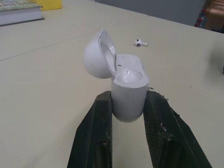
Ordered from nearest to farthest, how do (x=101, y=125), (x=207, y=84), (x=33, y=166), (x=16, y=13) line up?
(x=101, y=125) → (x=33, y=166) → (x=207, y=84) → (x=16, y=13)

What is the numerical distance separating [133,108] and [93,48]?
0.125 feet

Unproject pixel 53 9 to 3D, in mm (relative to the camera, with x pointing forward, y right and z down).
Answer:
(566, -216, -275)

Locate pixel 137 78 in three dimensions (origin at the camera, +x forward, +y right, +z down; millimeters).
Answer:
(82, 14, -3)

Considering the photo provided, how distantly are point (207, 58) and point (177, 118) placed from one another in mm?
342

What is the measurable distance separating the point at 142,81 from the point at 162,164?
0.039 m

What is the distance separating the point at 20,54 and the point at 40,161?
22.1 cm

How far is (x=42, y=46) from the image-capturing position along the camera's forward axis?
31.6 cm

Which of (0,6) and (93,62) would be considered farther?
(0,6)

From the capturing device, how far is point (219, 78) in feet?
0.904

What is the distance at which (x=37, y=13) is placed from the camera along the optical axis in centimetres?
44.1

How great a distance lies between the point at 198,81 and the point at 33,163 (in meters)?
0.260

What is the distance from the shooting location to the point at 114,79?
0.266 ft

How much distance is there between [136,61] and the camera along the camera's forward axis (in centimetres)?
9.5

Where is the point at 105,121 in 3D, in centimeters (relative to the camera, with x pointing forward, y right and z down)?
(6.7, -0.3, 1.6)

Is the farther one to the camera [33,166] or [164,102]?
[33,166]

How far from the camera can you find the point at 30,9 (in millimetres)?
426

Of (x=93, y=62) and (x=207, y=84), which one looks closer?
(x=93, y=62)

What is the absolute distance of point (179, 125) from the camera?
0.212 ft

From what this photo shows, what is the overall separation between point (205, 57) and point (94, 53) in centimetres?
35.1

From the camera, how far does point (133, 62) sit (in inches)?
3.68

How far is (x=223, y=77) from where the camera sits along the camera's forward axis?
0.278m

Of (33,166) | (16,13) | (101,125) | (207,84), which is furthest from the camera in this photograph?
(16,13)
